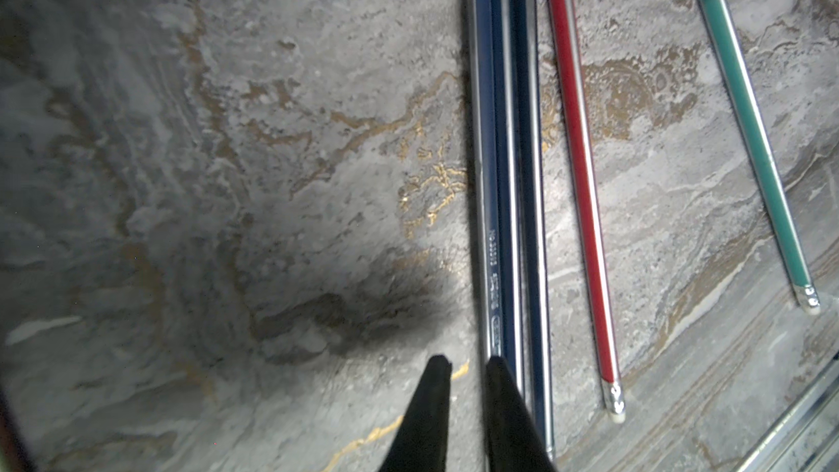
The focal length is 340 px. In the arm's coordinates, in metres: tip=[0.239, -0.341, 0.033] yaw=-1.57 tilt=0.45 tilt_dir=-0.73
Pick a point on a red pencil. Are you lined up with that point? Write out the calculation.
Red pencil: pixel (577, 163)
Spot straight below the gripper: (449, 335)
Gap right in the picture ≈ 0.044 m
Gap up in the picture ≈ 0.054 m
Picture right, in the arm's axes = (cos(yaw), sin(yaw)) = (cos(-1.57), sin(-1.57)) = (0.001, -1.000)
Picture up, in the arm's axes = (-sin(yaw), cos(yaw)) = (1.000, 0.001)
Move = gap right × picture right + gap up × picture up = 0.044 × (0.001, -1.000) + 0.054 × (1.000, 0.001) = (0.054, -0.044) m
Goal = tip + move = (0.239, -0.341) + (0.054, -0.044) = (0.293, -0.385) m
Distance to move = √(0.054² + (-0.044)²) = 0.070 m
Lined up (within 0.02 m)? 0.070 ≥ 0.02, so no
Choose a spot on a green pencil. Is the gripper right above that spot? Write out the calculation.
Green pencil: pixel (746, 125)
Spot straight below the gripper: (449, 335)
Gap right in the picture ≈ 0.120 m
Gap up in the picture ≈ 0.067 m
Picture right, in the arm's axes = (cos(yaw), sin(yaw)) = (cos(-1.57), sin(-1.57)) = (0.001, -1.000)
Picture up, in the arm's axes = (-sin(yaw), cos(yaw)) = (1.000, 0.001)
Move = gap right × picture right + gap up × picture up = 0.120 × (0.001, -1.000) + 0.067 × (1.000, 0.001) = (0.067, -0.120) m
Goal = tip + move = (0.239, -0.341) + (0.067, -0.120) = (0.306, -0.461) m
Distance to move = √(0.067² + (-0.120)²) = 0.137 m
Lined up (within 0.02 m)? 0.137 ≥ 0.02, so no
